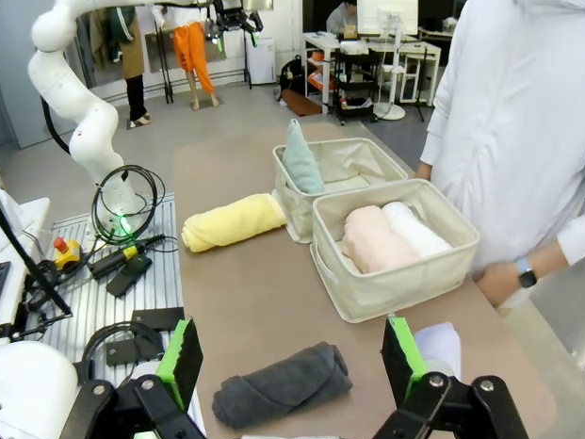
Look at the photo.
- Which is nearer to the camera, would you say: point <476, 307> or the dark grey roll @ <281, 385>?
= dark grey roll @ <281, 385>
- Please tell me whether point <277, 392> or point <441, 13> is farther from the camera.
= point <441, 13>
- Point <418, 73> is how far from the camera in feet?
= 11.0
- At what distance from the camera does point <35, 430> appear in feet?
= 0.8
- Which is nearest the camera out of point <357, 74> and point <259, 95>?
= point <357, 74>
